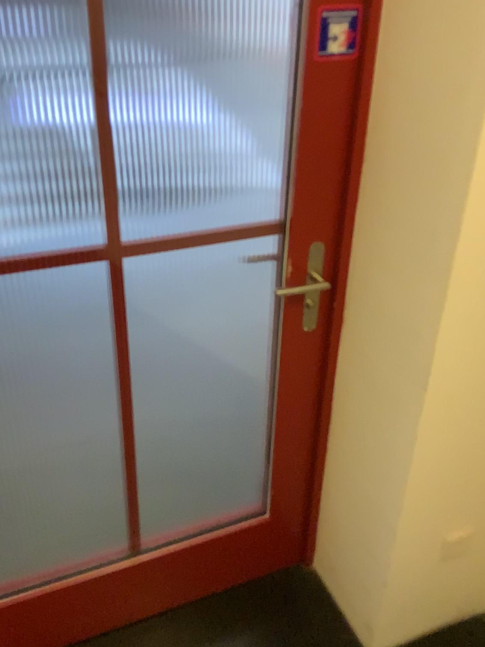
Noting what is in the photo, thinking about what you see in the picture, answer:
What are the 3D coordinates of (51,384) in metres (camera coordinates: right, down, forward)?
(-0.78, 0.25, 2.75)

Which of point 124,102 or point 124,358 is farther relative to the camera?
point 124,102

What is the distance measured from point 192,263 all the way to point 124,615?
4.58ft

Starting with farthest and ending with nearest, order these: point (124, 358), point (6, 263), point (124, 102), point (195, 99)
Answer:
1. point (124, 102)
2. point (195, 99)
3. point (124, 358)
4. point (6, 263)

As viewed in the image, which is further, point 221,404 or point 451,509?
point 221,404

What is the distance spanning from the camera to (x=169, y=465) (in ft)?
7.87

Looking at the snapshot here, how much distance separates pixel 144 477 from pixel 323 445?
810mm

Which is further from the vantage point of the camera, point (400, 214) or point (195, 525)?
point (195, 525)

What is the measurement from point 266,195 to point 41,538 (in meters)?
1.32

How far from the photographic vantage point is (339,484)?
5.75 feet

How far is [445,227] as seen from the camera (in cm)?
117

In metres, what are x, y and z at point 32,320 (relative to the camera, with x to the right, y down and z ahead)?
(-0.97, -0.01, 3.09)

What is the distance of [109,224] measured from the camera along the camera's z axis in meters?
1.31

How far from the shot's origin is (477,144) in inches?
42.0

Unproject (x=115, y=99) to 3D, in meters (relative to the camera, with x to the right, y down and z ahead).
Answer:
(-0.50, -0.88, 2.61)

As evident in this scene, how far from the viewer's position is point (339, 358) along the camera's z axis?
163 centimetres

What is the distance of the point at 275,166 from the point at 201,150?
0.41 m

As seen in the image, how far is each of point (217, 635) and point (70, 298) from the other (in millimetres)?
1884

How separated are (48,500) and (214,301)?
3.30 feet

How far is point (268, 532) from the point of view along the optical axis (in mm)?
1912

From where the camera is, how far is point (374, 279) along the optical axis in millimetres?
1415

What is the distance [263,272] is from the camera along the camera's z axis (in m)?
2.50

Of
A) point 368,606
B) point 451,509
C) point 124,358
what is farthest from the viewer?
point 368,606
